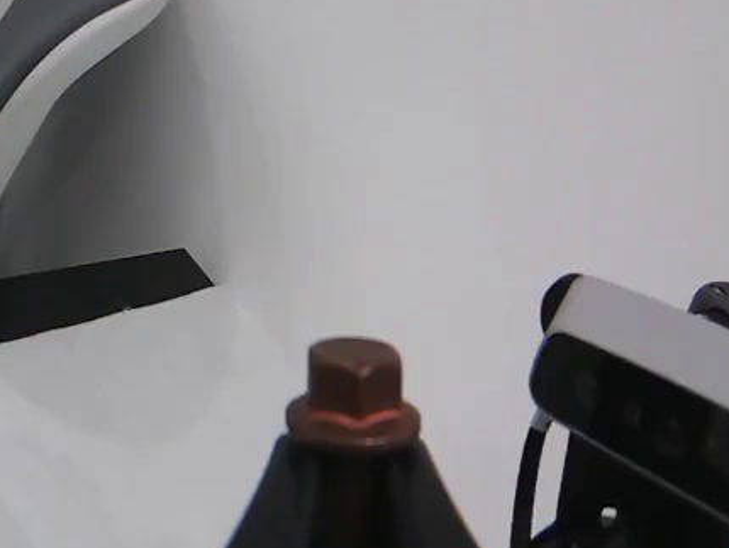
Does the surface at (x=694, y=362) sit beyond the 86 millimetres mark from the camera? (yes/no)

yes

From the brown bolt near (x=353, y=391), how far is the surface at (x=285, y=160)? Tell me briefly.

~505 millimetres

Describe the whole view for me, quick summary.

A coppery hex-head bolt sits upright at the tip of dark gripper fingers, low in the centre. To the right is a silver and black device with dark lenses and a cable, and at upper left there's a curved grey and white part with a black strip below it. The rest is plain white or light grey.

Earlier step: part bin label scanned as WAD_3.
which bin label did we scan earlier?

The scanned bin label was WAD_3.

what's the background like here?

It's a plain, smooth white or light grey surface with little on it.

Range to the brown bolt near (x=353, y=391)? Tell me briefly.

I'd say 105 millimetres.

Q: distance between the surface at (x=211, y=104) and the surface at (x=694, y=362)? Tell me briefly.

Looks like 511 millimetres.

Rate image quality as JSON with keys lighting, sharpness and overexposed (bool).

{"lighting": "soft and even", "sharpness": "slightly soft", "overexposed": false}

